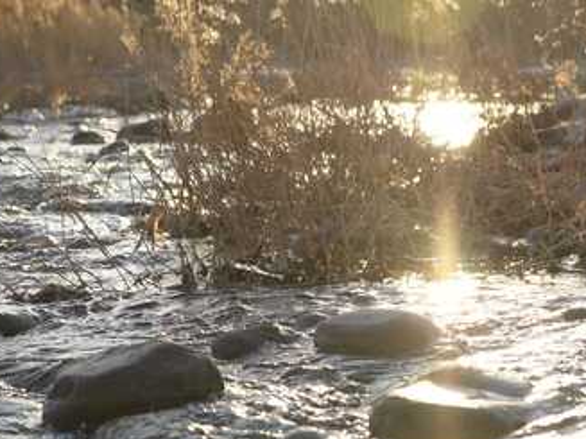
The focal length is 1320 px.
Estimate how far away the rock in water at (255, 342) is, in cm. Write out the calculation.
Edge pixels: (211, 352), (288, 331)
Real span ≈ 22.2 cm
Apparent span = sqrt((288 - 211)^2 + (352 - 331)^2) = 80 px
Distance from the camera = focal length * real span / apparent span = 1320 * 22.2 / 80 = 366.3 cm
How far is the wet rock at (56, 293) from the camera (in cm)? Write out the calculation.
Edge pixels: (21, 297), (86, 290)
Real span ≈ 22.3 cm
Apparent span = sqrt((86 - 21)^2 + (297 - 290)^2) = 65 px
Distance from the camera = focal length * real span / apparent span = 1320 * 22.3 / 65 = 452.9 cm
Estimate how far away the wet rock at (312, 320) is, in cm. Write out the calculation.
Edge pixels: (294, 318), (327, 318)
Real span ≈ 9.9 cm
Apparent span = 327 - 294 = 33 px
Distance from the camera = focal length * real span / apparent span = 1320 * 9.9 / 33 = 396.0 cm
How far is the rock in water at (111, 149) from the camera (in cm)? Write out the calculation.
Edge pixels: (97, 156), (127, 142)
Real span ≈ 21.9 cm
Apparent span = sqrt((127 - 97)^2 + (156 - 142)^2) = 33 px
Distance from the camera = focal length * real span / apparent span = 1320 * 21.9 / 33 = 876.0 cm
